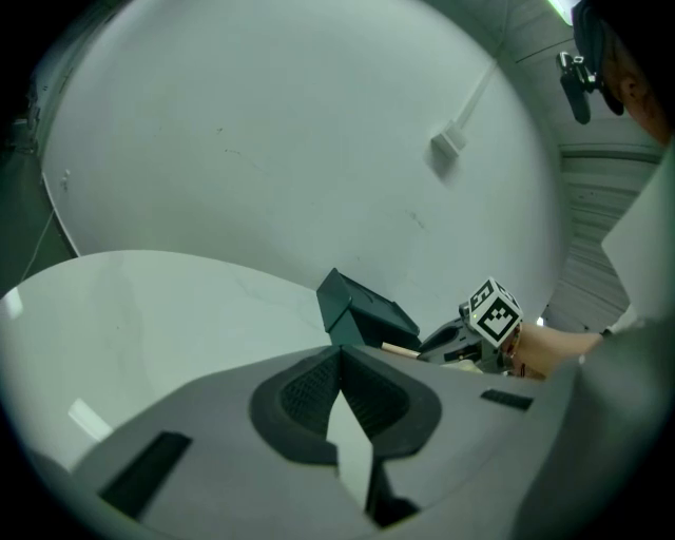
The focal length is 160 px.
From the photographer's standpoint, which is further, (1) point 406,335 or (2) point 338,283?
(1) point 406,335

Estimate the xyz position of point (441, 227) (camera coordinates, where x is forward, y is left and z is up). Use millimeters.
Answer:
(434, -318, 132)

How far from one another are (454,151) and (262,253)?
603 millimetres

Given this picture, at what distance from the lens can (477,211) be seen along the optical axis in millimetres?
434

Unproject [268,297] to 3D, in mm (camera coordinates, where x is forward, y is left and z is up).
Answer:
(261, 121, -49)

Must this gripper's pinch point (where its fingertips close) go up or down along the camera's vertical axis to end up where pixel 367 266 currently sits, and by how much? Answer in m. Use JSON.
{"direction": "up", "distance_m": 0.063}

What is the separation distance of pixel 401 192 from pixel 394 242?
5.38 inches

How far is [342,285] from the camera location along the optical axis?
313mm

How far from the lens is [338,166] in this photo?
34.5cm

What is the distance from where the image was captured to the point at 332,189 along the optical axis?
363 millimetres

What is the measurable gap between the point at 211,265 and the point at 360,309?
10.64 inches

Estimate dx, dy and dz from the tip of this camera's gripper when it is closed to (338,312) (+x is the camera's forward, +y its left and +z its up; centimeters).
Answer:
(16.7, 0.8, -2.3)

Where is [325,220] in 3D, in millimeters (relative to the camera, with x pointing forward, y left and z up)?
(385, 32, 121)

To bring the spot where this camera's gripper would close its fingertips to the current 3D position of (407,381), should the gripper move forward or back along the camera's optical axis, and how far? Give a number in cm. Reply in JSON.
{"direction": "back", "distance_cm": 4.9}

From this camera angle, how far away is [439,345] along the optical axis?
0.280 m

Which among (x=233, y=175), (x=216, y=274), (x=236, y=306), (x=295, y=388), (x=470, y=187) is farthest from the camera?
(x=470, y=187)

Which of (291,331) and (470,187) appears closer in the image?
(291,331)

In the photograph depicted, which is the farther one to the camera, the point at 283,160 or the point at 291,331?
the point at 283,160

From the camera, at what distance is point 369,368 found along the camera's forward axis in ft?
0.252

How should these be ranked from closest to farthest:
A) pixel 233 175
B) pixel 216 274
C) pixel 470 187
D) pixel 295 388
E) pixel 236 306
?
pixel 295 388
pixel 236 306
pixel 216 274
pixel 233 175
pixel 470 187

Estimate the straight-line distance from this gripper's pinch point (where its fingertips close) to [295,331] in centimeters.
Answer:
15.1

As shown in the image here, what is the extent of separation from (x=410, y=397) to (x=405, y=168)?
47.5 cm

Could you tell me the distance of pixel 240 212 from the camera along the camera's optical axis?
1.140ft

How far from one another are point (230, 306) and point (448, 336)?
1.278ft

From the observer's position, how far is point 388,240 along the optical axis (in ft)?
1.395

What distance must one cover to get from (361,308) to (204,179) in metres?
0.490

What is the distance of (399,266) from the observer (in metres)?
0.455
